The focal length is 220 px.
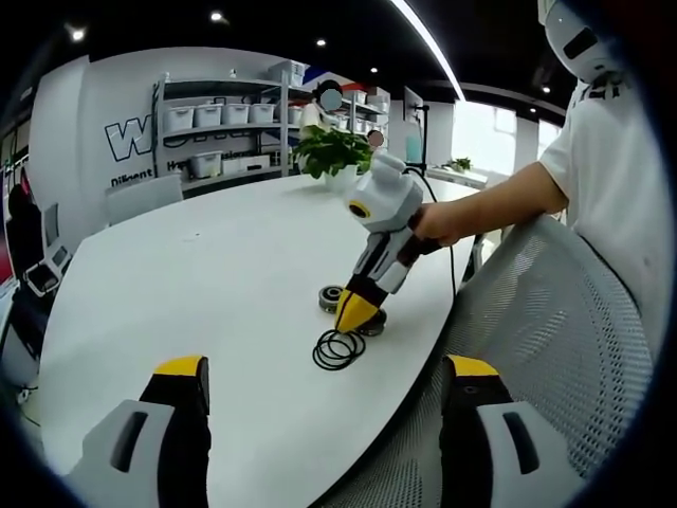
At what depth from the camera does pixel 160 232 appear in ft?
1.83

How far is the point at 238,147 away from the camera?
2495mm

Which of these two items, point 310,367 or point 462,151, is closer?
point 310,367

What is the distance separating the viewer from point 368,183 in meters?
0.22

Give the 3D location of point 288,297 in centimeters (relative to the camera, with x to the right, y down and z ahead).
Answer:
(-6.7, 5.9, 32.3)

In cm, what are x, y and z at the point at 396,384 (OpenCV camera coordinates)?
(6.4, 13.0, 19.8)

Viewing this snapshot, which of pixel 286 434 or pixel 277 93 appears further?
pixel 277 93

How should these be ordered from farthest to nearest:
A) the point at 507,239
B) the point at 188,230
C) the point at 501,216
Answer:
the point at 188,230 > the point at 507,239 > the point at 501,216

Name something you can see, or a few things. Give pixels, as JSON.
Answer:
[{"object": "rings", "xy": [339, 350]}]

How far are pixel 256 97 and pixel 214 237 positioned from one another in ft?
9.40

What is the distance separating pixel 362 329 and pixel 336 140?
2.710ft

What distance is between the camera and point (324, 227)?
57.7cm

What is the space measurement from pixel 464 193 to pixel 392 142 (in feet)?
15.36

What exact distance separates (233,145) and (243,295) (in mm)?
2839

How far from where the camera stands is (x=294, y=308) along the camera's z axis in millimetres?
302

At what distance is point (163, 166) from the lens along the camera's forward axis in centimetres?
177.3

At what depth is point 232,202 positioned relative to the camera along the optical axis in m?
0.83

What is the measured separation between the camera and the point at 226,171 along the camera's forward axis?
2.21 m
